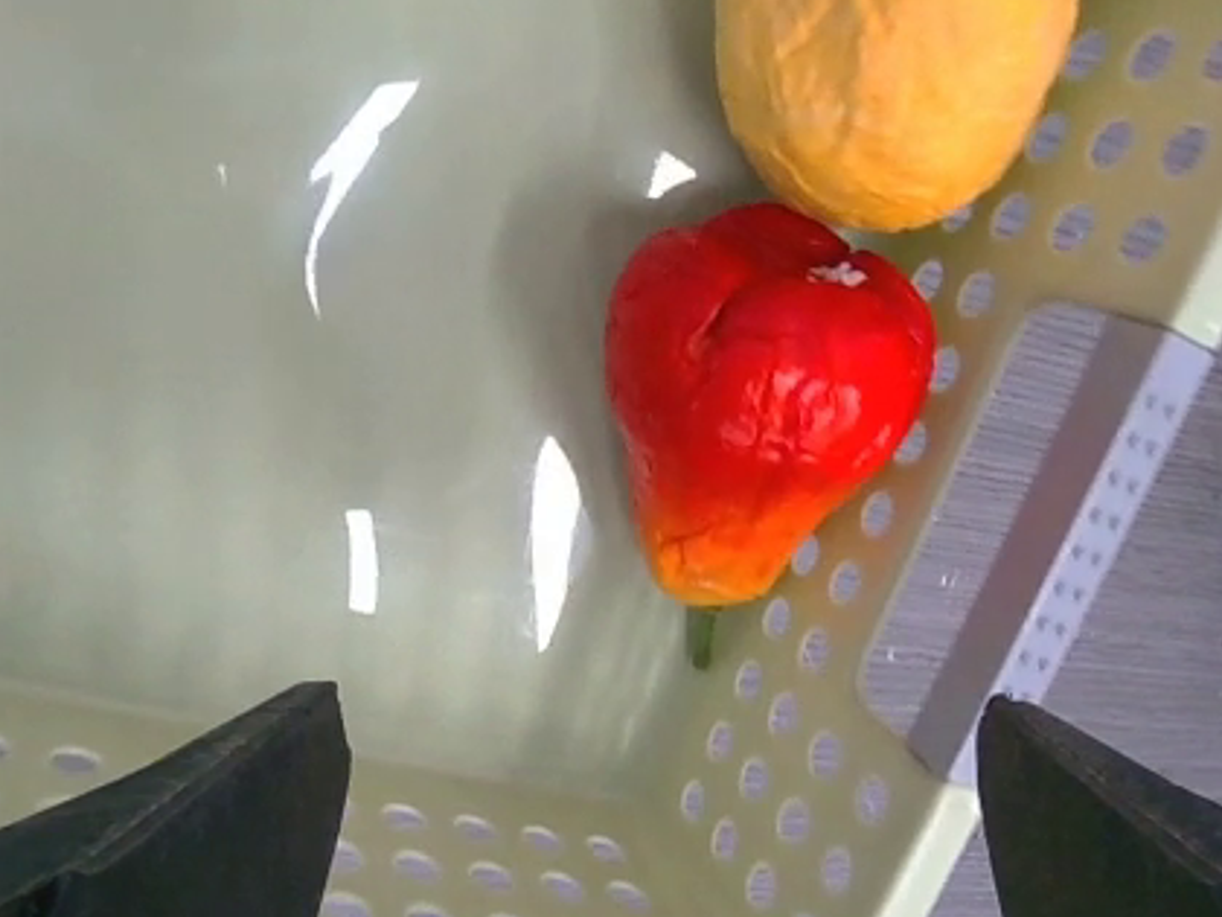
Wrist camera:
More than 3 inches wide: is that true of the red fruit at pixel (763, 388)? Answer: No.
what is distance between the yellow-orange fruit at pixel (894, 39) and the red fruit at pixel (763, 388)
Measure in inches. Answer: About 2.1 inches.
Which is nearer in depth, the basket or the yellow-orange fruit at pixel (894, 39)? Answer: The yellow-orange fruit.
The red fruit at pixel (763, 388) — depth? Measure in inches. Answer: About 7.2 inches.
